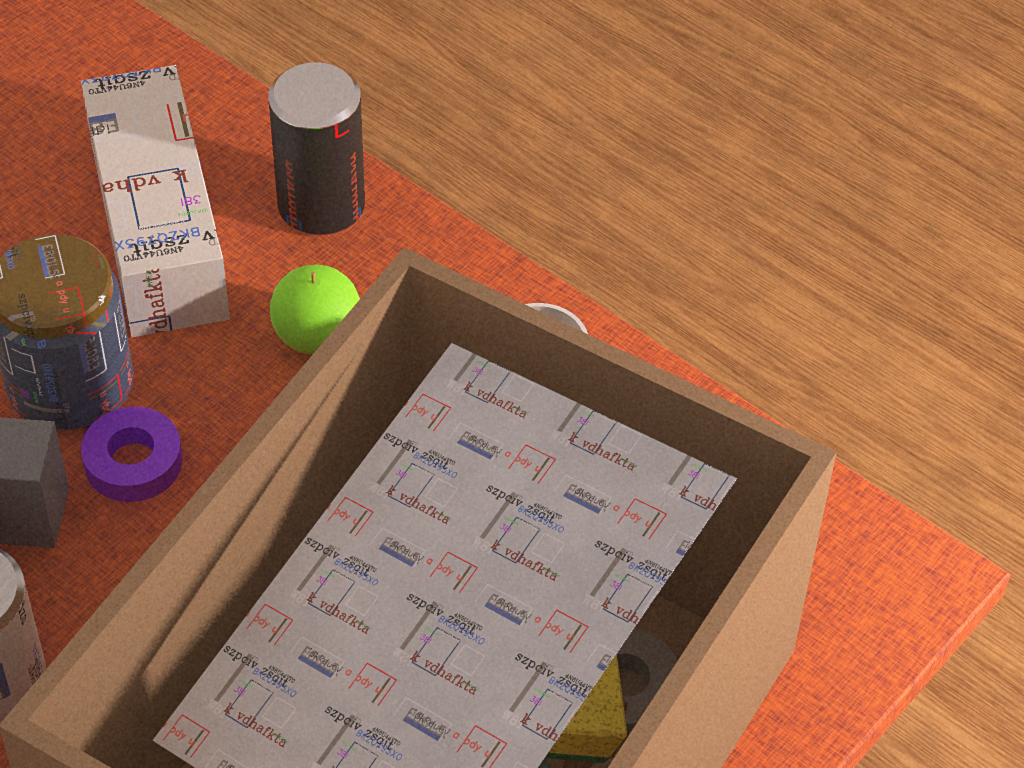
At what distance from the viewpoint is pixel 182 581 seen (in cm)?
137.5

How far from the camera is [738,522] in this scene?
1477mm

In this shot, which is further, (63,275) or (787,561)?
(63,275)

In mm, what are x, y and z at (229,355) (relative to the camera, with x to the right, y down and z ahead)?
(-203, -20, 1709)

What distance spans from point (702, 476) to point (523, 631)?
13.4 centimetres

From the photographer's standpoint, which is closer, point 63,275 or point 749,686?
point 749,686

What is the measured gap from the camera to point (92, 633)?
51.41 inches

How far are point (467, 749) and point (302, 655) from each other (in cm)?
12.2

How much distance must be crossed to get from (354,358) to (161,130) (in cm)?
37.3

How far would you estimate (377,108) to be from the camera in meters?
2.923

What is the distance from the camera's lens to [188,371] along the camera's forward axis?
5.576 ft

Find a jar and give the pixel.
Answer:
(62,332)

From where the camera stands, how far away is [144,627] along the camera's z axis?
4.445ft

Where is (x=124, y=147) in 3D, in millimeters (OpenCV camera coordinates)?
(-283, -173, 1739)

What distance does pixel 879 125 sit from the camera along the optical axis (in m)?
2.923

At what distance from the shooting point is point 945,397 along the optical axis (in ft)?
8.737

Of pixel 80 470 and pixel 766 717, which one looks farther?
pixel 80 470

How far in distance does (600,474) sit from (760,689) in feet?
0.757
